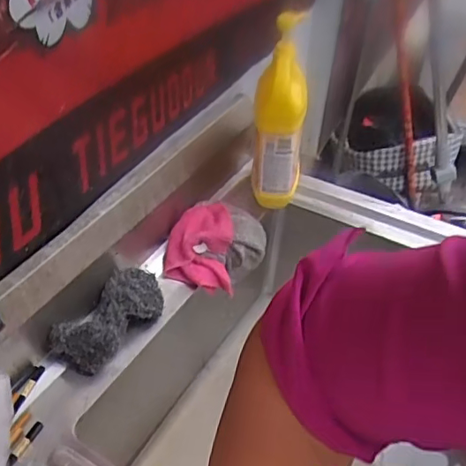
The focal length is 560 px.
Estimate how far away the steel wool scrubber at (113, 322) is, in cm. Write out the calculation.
Edge pixels: (60, 360), (154, 275)
True size ≈ 15.5 cm
Apparent size = sqrt((154 - 60)^2 + (360 - 275)^2) = 127 px
Depth = focal length * true size / apparent size = 560 * 15.5 / 127 = 68.3 cm
